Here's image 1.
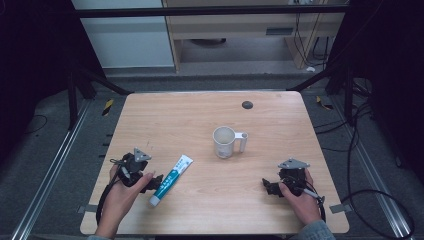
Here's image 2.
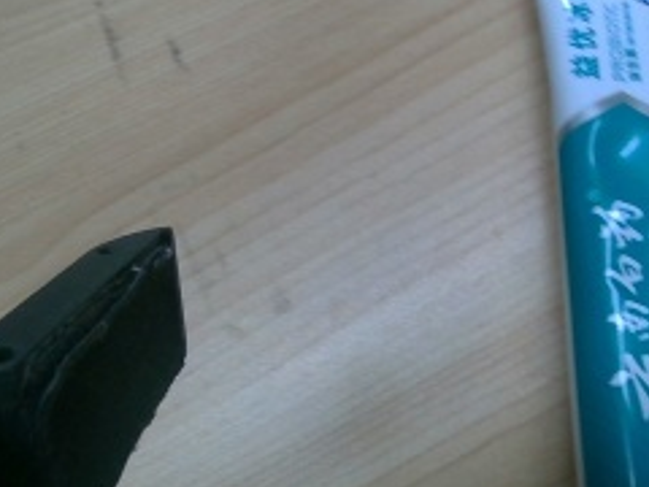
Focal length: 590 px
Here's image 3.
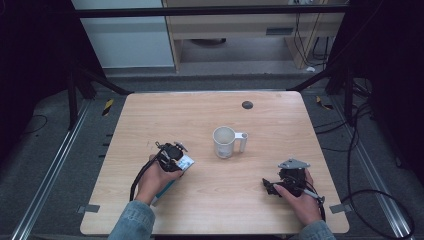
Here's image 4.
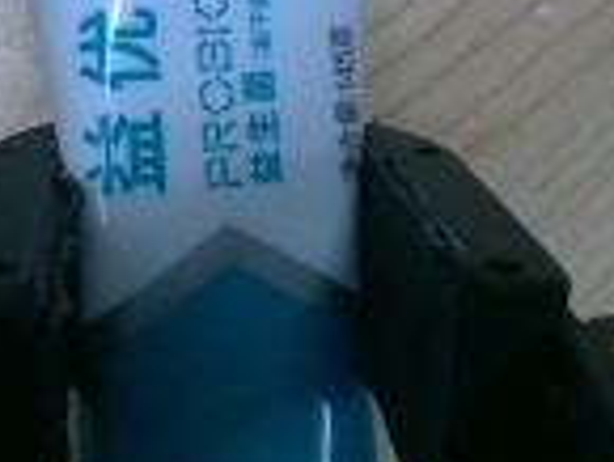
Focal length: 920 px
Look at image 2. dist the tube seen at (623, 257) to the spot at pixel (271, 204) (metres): 0.10
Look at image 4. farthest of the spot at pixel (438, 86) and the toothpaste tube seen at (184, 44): spot at pixel (438, 86)
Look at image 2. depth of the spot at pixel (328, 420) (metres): 0.17
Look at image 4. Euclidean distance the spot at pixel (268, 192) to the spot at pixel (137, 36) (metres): 0.02
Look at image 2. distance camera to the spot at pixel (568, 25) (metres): 0.16
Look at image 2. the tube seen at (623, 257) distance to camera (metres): 0.14
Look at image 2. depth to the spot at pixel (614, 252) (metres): 0.14
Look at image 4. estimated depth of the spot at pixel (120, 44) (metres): 0.08
